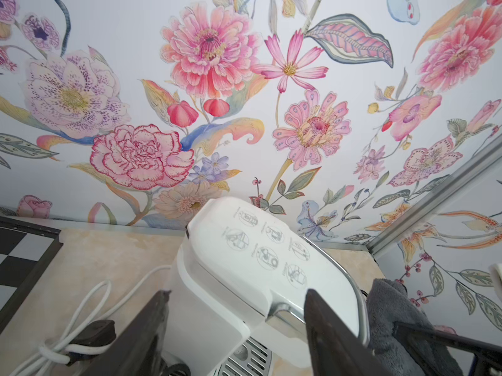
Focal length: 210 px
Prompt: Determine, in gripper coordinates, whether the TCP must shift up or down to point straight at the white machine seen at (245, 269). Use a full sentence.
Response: In the gripper's frame, the vertical direction toward the white machine seen at (245, 269) is down.

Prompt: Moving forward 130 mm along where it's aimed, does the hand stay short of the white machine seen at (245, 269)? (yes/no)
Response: no

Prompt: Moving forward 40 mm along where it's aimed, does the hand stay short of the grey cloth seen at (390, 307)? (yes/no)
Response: yes

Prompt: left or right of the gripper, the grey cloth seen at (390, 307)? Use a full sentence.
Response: To reach the grey cloth seen at (390, 307), the hand has to go right.

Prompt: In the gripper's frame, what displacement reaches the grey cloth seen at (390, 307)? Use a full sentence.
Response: The hand-frame displacement from the fingertips to the grey cloth seen at (390, 307) is 169 mm right, 133 mm down and 88 mm forward.

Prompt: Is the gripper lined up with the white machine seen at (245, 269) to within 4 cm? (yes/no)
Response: no

